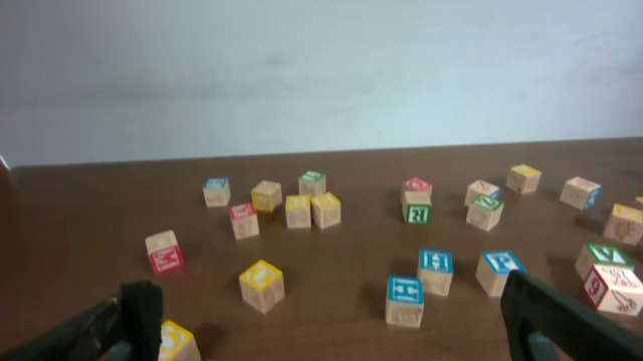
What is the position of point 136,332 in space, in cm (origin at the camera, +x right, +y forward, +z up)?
(-4.9, 8.6, -4.0)

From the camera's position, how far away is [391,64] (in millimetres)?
570

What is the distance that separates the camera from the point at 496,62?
0.577 metres

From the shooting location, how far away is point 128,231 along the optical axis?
0.431 meters

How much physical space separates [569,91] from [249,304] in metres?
0.678

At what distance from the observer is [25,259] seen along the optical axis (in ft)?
1.273

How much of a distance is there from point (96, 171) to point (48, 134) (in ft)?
0.379

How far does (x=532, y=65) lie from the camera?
583mm

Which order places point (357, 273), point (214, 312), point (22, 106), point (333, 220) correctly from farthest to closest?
point (22, 106)
point (333, 220)
point (357, 273)
point (214, 312)

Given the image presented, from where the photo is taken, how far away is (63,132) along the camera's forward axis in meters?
0.600

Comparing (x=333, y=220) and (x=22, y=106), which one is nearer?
(x=333, y=220)

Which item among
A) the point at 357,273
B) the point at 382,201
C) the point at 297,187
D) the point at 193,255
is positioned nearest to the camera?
the point at 357,273

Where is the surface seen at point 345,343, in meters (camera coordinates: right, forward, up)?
(0.020, 0.278, -0.139)

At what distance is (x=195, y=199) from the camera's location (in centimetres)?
49.9

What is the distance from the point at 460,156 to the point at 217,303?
1.603ft

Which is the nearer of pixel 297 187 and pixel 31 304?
pixel 31 304

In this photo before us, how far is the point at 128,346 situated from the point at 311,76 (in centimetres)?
54.0

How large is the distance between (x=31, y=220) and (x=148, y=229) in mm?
186

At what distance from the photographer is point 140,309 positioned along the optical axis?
8.5 centimetres

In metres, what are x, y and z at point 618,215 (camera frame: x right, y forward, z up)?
(0.345, 0.376, -0.039)

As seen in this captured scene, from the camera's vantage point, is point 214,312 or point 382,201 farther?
point 382,201

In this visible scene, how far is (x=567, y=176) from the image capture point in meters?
0.522

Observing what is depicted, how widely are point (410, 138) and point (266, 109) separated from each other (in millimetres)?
282
